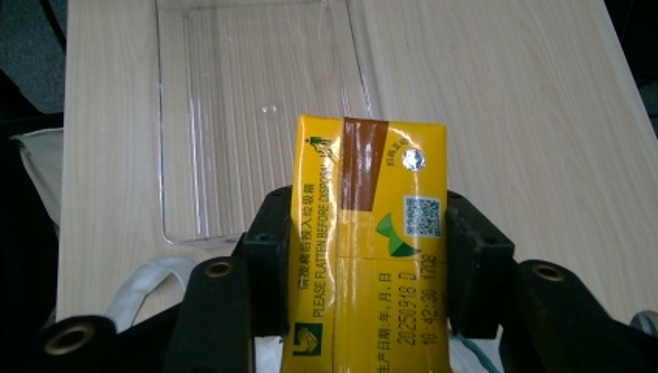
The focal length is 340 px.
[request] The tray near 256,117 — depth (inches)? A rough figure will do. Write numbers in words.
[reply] Thirteen inches.
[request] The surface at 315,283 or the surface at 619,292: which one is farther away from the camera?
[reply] The surface at 619,292.
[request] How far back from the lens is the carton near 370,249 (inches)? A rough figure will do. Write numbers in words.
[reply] Three inches.
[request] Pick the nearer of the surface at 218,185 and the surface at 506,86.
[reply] The surface at 218,185.
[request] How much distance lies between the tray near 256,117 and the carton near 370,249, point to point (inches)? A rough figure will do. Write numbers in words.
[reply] Eleven inches.
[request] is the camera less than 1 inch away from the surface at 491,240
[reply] No.
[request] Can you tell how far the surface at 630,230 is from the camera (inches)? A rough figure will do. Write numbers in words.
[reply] Thirteen inches.
